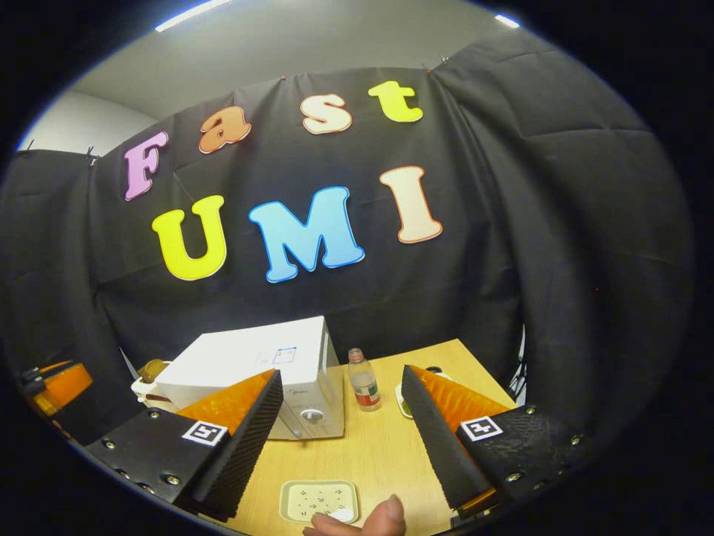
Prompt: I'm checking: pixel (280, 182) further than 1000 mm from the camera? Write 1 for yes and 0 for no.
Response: 0

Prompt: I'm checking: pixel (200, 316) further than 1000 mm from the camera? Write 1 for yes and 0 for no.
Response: 0

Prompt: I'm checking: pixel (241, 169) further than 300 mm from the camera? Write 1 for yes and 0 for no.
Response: 1

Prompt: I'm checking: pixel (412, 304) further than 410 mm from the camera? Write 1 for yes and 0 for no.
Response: 1

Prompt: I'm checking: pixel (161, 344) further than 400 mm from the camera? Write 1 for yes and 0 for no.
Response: 1

